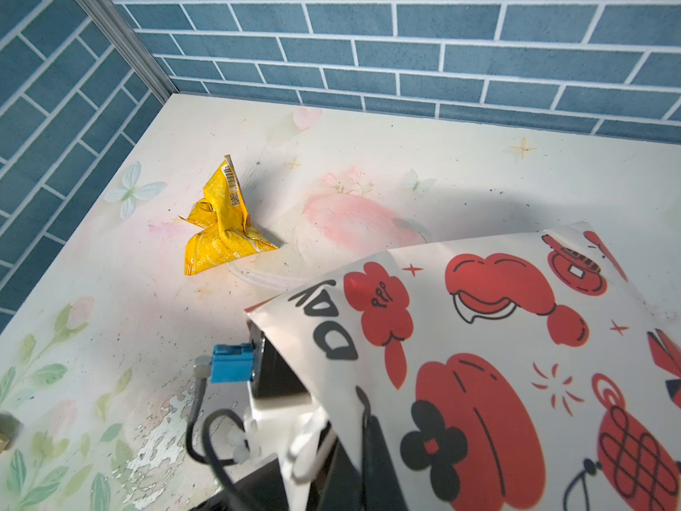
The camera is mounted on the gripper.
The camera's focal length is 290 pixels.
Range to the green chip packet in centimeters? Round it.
I don't see any green chip packet in this image.
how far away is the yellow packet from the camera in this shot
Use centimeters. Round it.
Approximately 35 cm.
